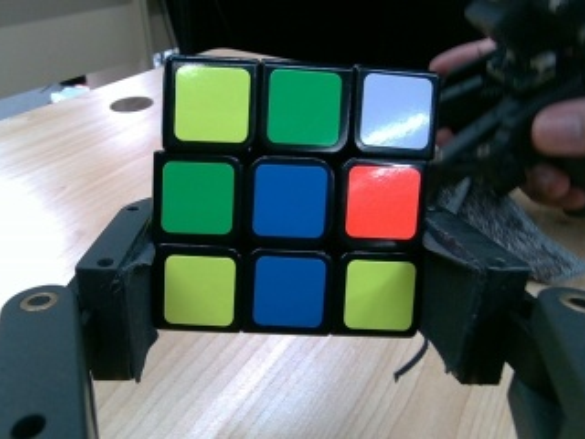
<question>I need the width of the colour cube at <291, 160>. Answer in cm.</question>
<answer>5.7</answer>
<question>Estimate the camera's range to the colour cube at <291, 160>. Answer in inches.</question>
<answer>3.3</answer>
